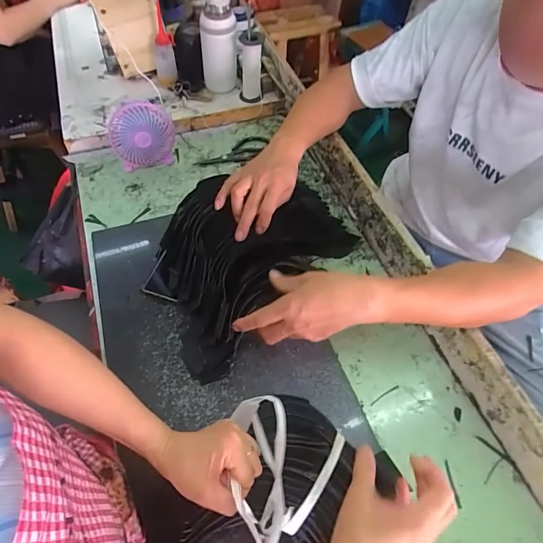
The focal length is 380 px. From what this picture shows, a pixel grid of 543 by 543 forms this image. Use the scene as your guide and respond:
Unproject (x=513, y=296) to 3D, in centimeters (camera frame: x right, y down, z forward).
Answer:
(31.1, 3.1, 51.0)

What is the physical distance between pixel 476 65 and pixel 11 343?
779 millimetres

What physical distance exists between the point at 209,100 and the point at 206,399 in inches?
28.42

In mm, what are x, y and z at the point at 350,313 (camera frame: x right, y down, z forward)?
(98, 53, 483)

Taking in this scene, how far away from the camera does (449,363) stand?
24.32 inches

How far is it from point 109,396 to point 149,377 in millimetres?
185

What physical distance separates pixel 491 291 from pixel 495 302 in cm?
1.8

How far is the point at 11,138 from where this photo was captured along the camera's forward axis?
49.13 inches

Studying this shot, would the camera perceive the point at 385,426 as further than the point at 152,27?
No

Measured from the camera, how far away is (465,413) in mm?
584

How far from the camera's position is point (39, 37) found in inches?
50.01

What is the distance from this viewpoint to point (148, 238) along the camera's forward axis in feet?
2.257

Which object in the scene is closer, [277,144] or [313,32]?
[277,144]

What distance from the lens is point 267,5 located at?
2.027 m

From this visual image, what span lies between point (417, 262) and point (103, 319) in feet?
1.688

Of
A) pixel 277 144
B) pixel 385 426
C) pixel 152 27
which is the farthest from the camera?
pixel 152 27

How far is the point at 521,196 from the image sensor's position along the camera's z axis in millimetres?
643

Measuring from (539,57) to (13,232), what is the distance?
2.001 m

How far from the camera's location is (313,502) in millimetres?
406

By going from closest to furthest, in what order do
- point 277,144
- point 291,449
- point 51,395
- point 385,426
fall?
1. point 51,395
2. point 291,449
3. point 385,426
4. point 277,144

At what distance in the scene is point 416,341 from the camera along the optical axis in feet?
2.094

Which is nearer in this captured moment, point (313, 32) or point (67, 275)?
point (67, 275)

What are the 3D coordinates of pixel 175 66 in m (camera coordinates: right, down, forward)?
(-0.245, -0.517, 0.927)
